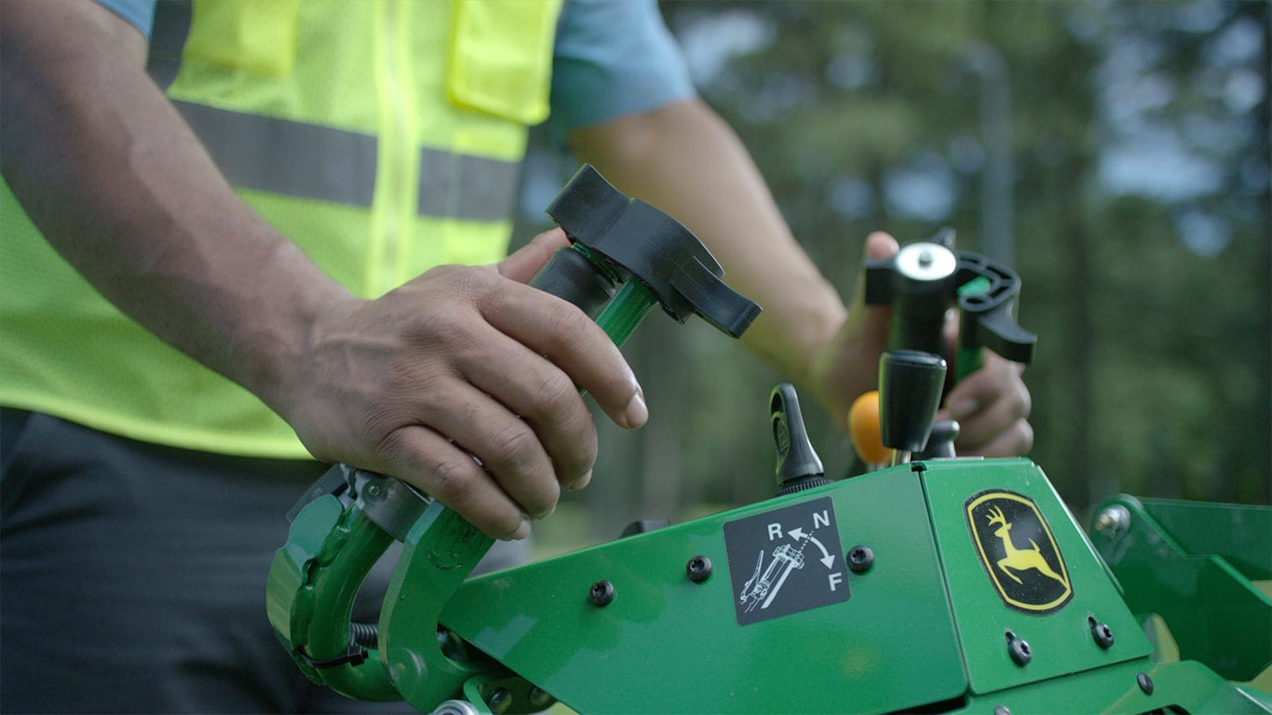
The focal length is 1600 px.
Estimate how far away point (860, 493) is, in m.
0.687
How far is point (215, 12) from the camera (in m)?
0.887
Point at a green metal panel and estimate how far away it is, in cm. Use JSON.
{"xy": [705, 628], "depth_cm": 68.0}
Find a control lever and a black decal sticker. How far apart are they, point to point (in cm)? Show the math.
Control lever: at (438, 536), depth ≈ 67.4 cm
Black decal sticker: at (786, 561), depth ≈ 68.1 cm
Offset across the image ≈ 14.8 cm
Depth offset = 68.1 − 67.4 = 0.7 cm
Straight-line distance = √(offset across the image² + depth offset²) = √(14.8² + 0.7²) = 14.8 cm
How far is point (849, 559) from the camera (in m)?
0.673
